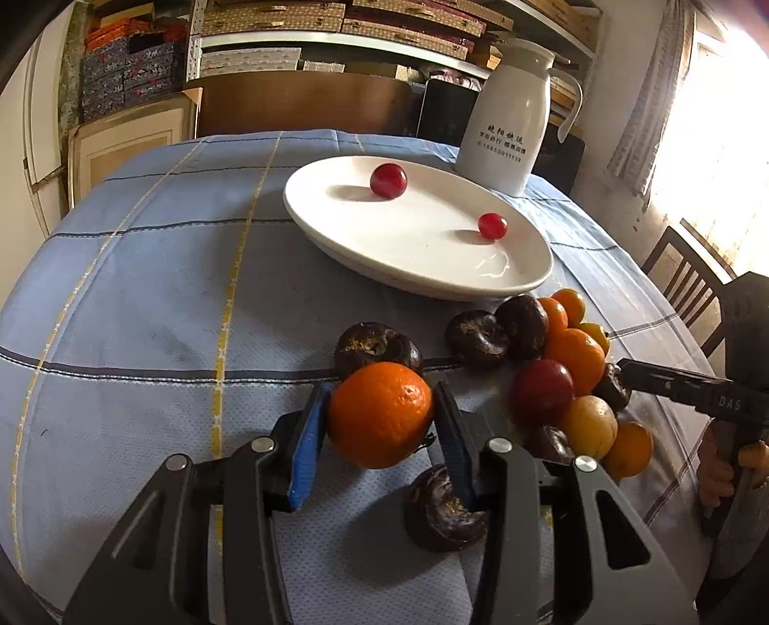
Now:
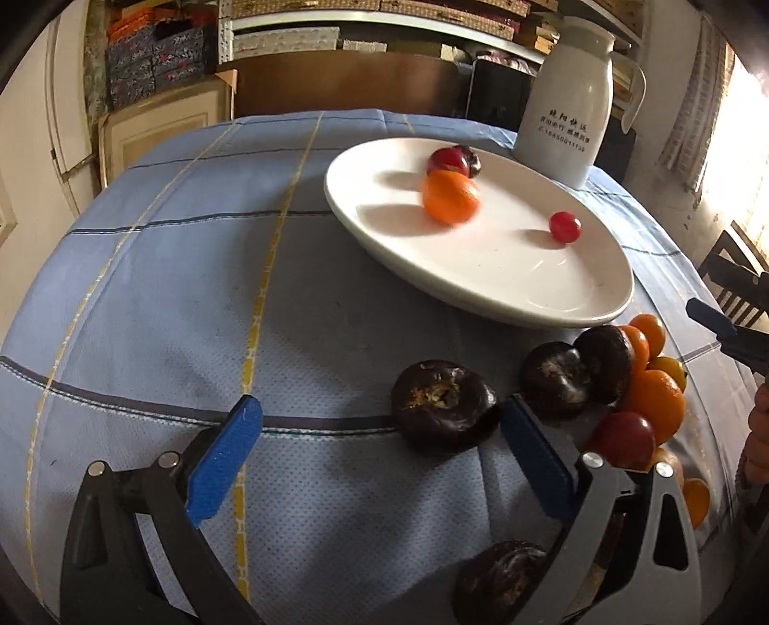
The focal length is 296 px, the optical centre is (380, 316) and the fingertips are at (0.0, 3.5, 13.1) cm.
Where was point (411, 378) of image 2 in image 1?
[351, 332]
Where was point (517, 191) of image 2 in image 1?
[451, 198]
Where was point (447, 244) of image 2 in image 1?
[387, 242]
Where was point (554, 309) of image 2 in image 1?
[475, 283]
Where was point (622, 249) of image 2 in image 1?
[544, 240]
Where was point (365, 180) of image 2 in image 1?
[318, 192]
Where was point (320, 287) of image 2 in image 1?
[281, 277]
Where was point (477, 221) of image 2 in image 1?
[414, 224]
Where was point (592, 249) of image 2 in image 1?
[518, 242]
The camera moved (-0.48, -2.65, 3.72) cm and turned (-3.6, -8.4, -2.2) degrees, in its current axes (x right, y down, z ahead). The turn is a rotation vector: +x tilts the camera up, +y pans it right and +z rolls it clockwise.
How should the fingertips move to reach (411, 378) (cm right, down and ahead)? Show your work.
Same point in image 1: (351, 332)
Lens distortion: small
With the camera's turn undone = (351, 332) rotated by (3.6, 8.4, 2.2) degrees = (394, 313)
Parallax in y = 313 − 378 = -65 px
Pixels from centre = 313 − 316 = -3 px
Depth = (focal length × move down − pixels from centre × move ahead) ÷ parallax = (296 × (-2.65) − (-3) × 3.72) ÷ (-65) = (-784.4 − (-11.16)) ÷ (-65) = -773.24 ÷ (-65) = 11.9 cm
Right of the camera = (x − centre x) × depth ÷ focal length = (411 − 380) × 11.9 ÷ 296 = 1.2 cm
Down from the camera = (y − centre y) × depth ÷ focal length = (378 − 316) × 11.9 ÷ 296 = 2.5 cm
Offset = (right, down, depth) − fingertips = (1.2, 2.5, 11.9) − (0.0, 3.5, 13.1) = (1.2, -1.0, -1.2) cm
If I closed now, would that point be between the fingertips? maybe
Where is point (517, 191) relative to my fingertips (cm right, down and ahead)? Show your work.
Same point in image 1: (451, 198)
Lens distortion: too large to triangulate
Estimated depth ≈ 27.6 cm
Right of the camera ≈ 14.9 cm
Down from the camera ≈ -13.6 cm
Offset = (right, down, depth) − fingertips = (14.9, -13.6, 27.6) − (0.0, 3.5, 13.1) = (14.9, -17.1, 14.5) cm
If I closed now, would that point be between the fingertips? no
